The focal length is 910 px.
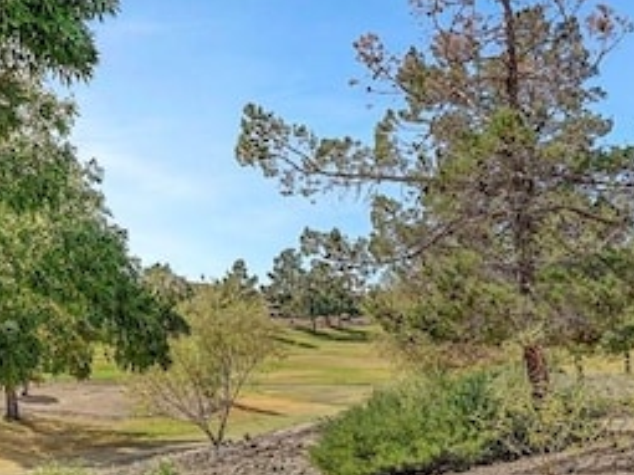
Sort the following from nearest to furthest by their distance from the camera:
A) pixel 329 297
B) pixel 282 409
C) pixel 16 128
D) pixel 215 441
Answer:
pixel 16 128, pixel 329 297, pixel 215 441, pixel 282 409

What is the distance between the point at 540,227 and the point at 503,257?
85 cm

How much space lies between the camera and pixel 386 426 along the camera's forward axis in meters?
16.0

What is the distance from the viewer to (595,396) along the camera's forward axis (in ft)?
51.2

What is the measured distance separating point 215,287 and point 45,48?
18610 mm

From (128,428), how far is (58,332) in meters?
29.9

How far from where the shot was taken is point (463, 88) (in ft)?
58.3

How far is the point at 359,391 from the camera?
4723 cm

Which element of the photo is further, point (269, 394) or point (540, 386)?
point (269, 394)

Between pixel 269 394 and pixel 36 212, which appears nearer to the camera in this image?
pixel 36 212

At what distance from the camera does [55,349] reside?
8.42 meters

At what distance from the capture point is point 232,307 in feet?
76.8

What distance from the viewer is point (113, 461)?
27179 millimetres

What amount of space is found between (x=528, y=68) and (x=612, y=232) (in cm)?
346

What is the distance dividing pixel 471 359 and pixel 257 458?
18.2 feet

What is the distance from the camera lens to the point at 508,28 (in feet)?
58.1

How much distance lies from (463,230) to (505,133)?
7.06ft

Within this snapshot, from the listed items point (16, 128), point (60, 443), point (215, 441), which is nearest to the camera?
point (16, 128)

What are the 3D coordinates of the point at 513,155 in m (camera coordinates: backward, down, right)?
(-16.59, -1.40, 3.46)

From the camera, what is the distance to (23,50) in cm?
654

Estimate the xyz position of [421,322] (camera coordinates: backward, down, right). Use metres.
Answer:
(-16.67, 1.58, 1.90)

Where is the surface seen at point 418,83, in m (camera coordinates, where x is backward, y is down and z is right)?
(-17.56, -2.82, 1.88)

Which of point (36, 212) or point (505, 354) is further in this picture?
point (505, 354)
